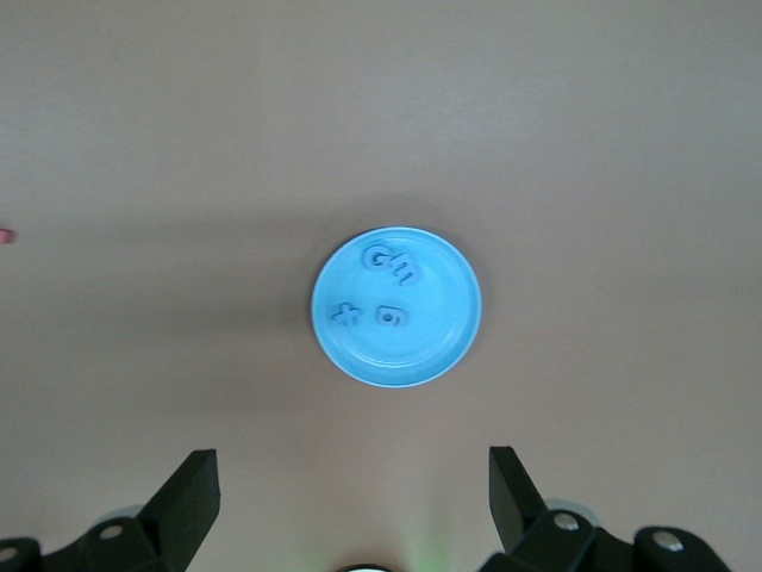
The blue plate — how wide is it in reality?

Roughly 0.198 m.

